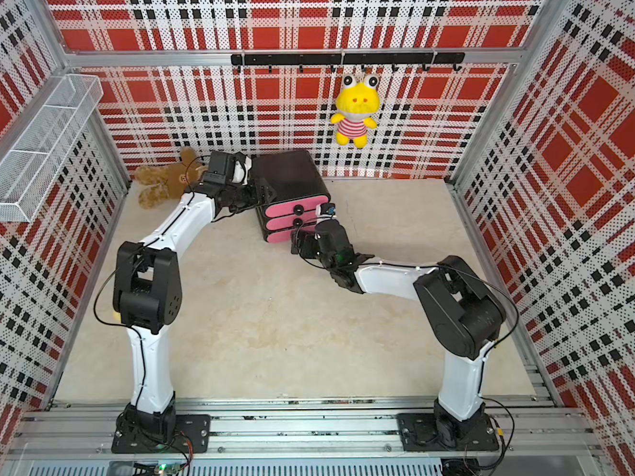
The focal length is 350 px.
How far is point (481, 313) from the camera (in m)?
0.517
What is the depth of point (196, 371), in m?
0.844
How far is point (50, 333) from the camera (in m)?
0.876
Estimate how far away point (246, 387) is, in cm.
81.9
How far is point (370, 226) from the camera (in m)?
1.109
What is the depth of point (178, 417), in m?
0.766
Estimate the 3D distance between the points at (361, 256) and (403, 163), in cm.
61.8
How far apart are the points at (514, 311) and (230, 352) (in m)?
0.790
